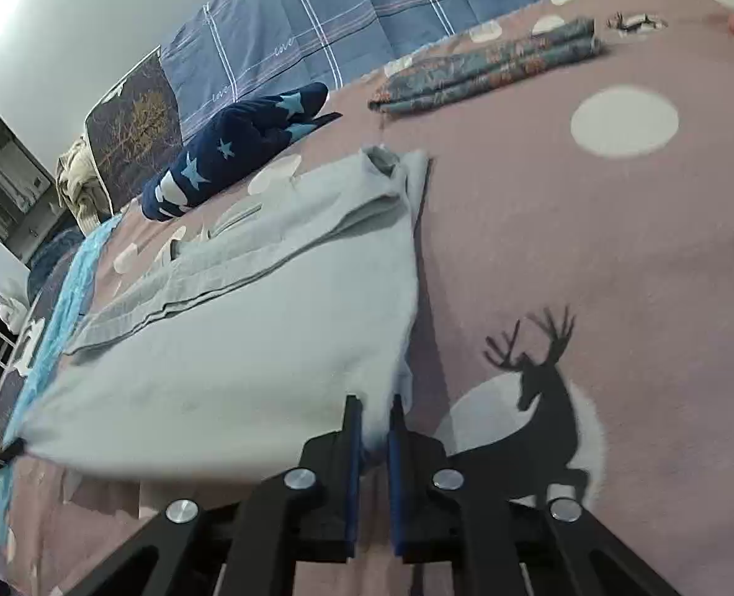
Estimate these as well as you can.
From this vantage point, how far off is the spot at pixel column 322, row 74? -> The spot at pixel column 322, row 74 sits about 84.8 cm away.
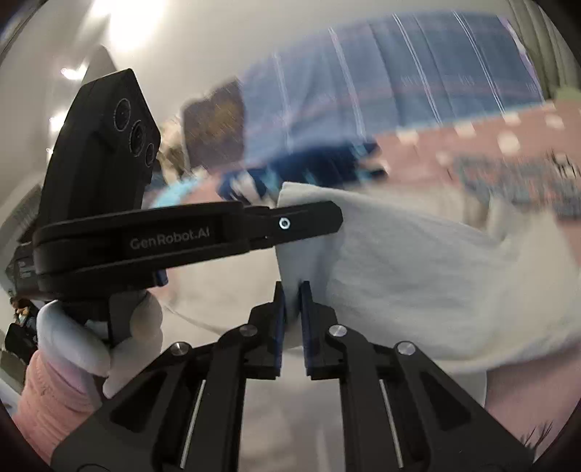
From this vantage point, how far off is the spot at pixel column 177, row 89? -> The spot at pixel column 177, row 89 sits about 115.7 cm away.
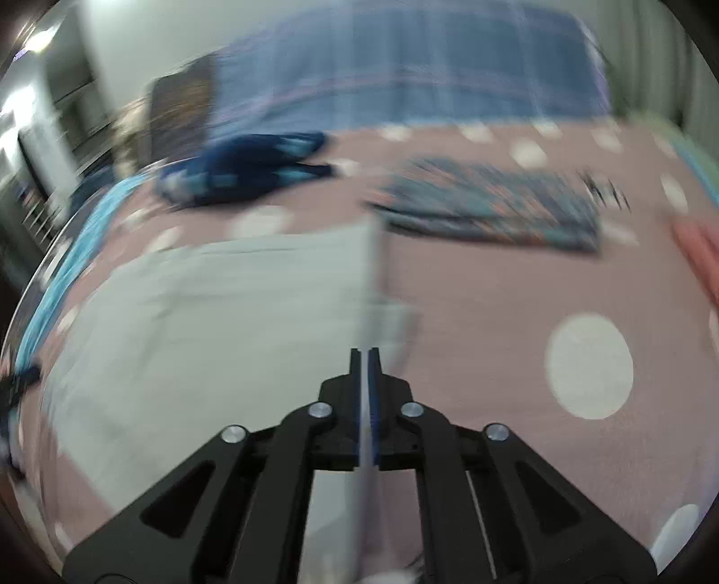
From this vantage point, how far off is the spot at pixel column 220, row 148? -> The spot at pixel column 220, row 148 sits about 30.4 cm away.
